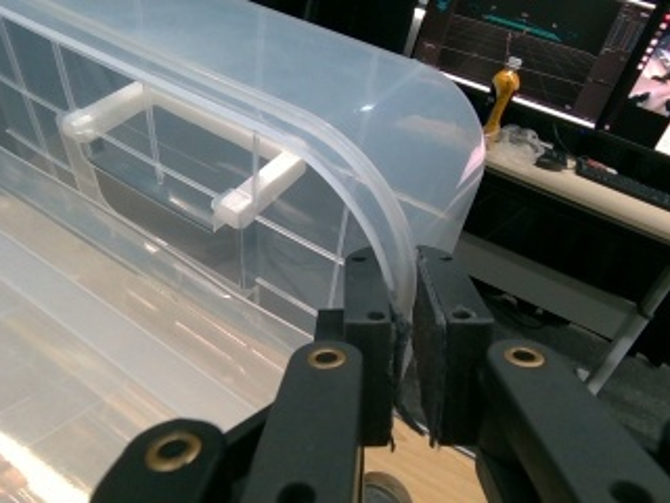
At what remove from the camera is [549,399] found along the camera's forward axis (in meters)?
0.06

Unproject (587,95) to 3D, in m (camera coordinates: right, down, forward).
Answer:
(0.721, -0.446, 1.253)

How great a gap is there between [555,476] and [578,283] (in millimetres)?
1592

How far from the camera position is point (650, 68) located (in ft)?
3.84

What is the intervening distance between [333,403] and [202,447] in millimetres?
17

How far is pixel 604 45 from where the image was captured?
119.0 centimetres

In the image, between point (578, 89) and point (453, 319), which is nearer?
point (453, 319)

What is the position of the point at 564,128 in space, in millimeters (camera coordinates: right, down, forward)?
(688, -368, 1323)

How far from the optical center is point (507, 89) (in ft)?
3.53

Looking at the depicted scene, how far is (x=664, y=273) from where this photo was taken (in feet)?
4.23

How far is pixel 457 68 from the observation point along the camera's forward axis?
4.448ft

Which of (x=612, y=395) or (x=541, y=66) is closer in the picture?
(x=541, y=66)

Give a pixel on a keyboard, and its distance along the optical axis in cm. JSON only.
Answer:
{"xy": [660, 193], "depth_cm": 121.3}

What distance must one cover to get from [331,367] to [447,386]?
23 millimetres

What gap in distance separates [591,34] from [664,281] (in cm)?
74.2

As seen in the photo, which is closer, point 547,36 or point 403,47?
point 547,36

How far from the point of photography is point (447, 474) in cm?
37.5

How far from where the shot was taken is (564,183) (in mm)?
1043
